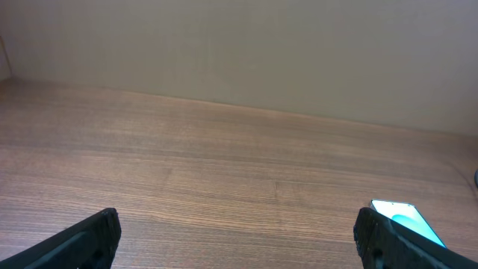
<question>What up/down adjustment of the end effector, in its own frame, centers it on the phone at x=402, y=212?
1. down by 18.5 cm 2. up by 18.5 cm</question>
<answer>1.</answer>
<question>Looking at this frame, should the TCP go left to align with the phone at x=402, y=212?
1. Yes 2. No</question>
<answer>2.</answer>
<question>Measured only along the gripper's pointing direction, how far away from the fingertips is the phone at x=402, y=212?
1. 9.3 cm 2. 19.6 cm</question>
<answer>2.</answer>
